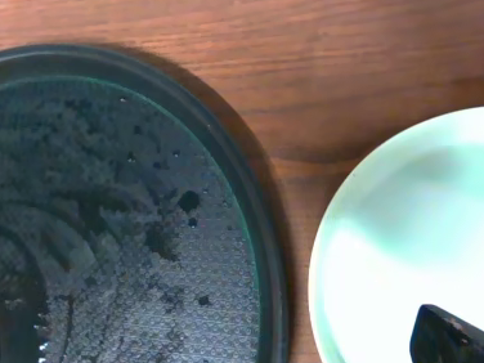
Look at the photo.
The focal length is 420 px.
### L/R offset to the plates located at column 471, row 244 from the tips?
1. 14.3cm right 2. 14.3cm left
1.

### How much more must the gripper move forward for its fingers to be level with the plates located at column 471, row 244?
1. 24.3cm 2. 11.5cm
2.

